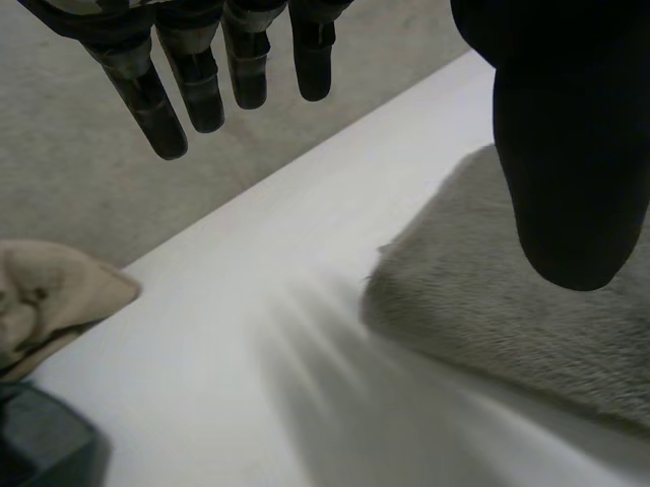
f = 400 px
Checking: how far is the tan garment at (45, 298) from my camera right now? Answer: The photo places the tan garment at (45, 298) at a depth of 50.5 centimeters.
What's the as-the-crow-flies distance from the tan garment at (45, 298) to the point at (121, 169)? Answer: The tan garment at (45, 298) and the point at (121, 169) sit about 22.1 centimeters from each other.
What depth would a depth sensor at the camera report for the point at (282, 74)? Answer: The point at (282, 74) is at a depth of 67.4 centimeters.
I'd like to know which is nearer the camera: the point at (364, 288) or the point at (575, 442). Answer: Comparing the point at (364, 288) and the point at (575, 442), the smaller distance from the camera belongs to the point at (575, 442).
